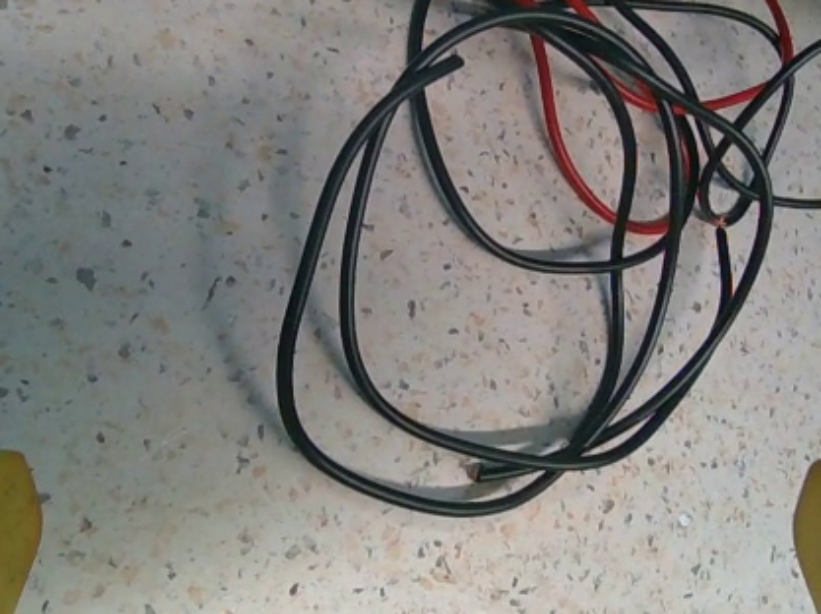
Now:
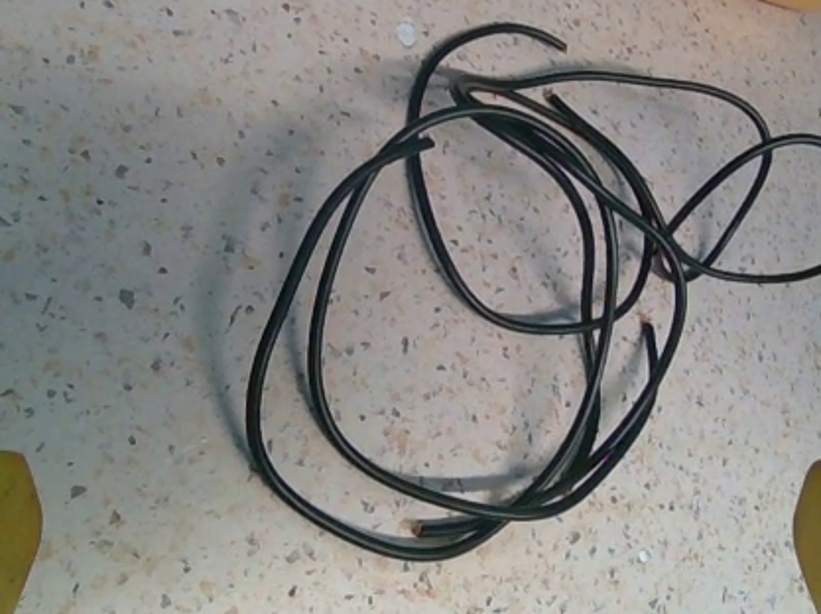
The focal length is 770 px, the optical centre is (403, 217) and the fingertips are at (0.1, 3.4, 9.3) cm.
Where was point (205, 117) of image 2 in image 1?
[167, 63]
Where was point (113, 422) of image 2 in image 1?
[77, 418]
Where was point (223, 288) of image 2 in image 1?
[198, 258]
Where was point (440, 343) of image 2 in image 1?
[451, 304]
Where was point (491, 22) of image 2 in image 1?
out of view
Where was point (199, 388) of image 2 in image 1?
[176, 374]
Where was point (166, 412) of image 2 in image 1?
[139, 403]
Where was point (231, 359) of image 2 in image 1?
[212, 338]
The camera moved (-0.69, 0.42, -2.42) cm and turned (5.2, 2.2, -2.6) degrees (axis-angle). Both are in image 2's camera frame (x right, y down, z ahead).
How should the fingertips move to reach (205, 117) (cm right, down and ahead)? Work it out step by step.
In image 1: (167, 63)
Lens distortion: small
Corrected for the turn = (167, 63) rotated by (-5.2, -2.2, 2.6) degrees = (144, 122)
Shift in x = 144 - 205 = -61 px
Pixels from centre = 144 - 403 = -259 px
Depth = (focal length × move right - pixels from centre × move ahead) / shift = (770 × (-0.69) - (-259) × (-2.42)) / (-61) = (-531.3 - 626.78) / (-61) = -1158.08 / (-61) = 19.0 cm
Right of the camera = (x - centre x) × depth / focal length = (205 - 403) × 19.0 / 770 = -4.9 cm
Down from the camera = (y - centre y) × depth / focal length = (117 - 217) × 19.0 / 770 = -2.5 cm
From the fingertips = (right, down, depth) - fingertips = (-4.9, -2.5, 19.0) - (0.1, 3.4, 9.3) = (-5.0, -5.9, 9.7) cm
Between the fingers? no
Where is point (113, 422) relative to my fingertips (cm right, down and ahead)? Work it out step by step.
In image 1: (77, 418)
Lens distortion: small
Corrected for the turn = (77, 418) rotated by (-5.2, -2.2, 2.6) degrees = (21, 482)
Shift in x = 21 - 113 = -92 px
Pixels from centre = 21 - 403 = -382 px
Depth = (focal length × move right - pixels from centre × move ahead) / shift = (770 × (-0.69) - (-382) × (-2.42)) / (-92) = (-531.3 - 924.44) / (-92) = -1455.74 / (-92) = 15.8 cm
Right of the camera = (x - centre x) × depth / focal length = (113 - 403) × 15.8 / 770 = -6.0 cm
Down from the camera = (y - centre y) × depth / focal length = (422 - 217) × 15.8 / 770 = 4.2 cm
From the fingertips = (right, down, depth) - fingertips = (-6.0, 4.2, 15.8) - (0.1, 3.4, 9.3) = (-6.1, 0.8, 6.5) cm
Between the fingers? no
